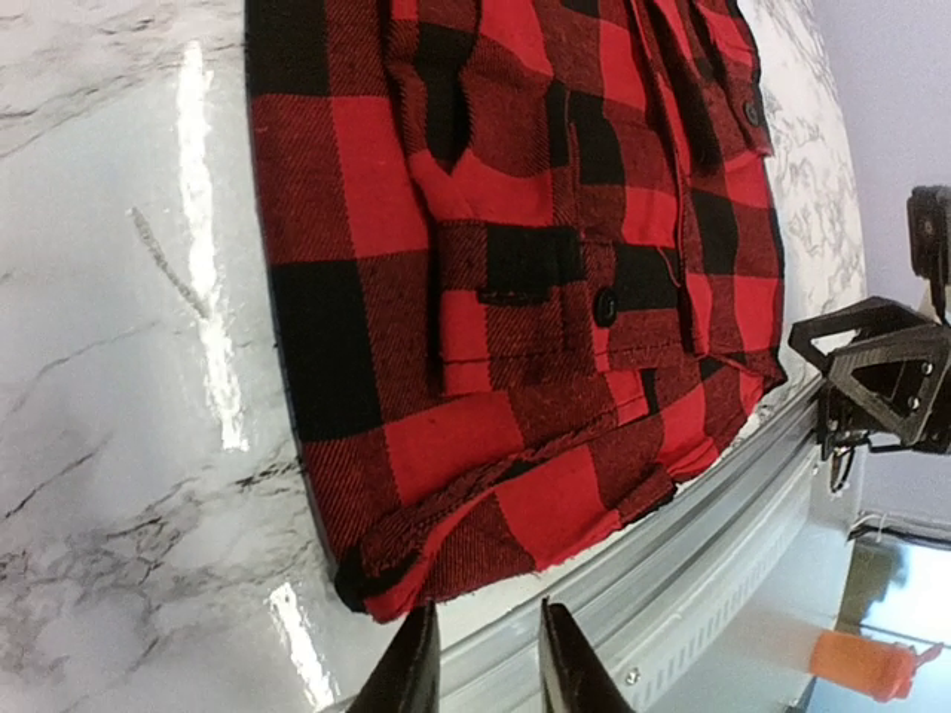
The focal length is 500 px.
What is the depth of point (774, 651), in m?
0.375
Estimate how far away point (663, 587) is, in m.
0.216
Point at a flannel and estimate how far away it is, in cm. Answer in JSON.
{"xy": [520, 216], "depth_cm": 12.2}
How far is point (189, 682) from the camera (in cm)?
9.2
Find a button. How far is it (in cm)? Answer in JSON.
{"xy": [605, 303], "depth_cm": 14.6}
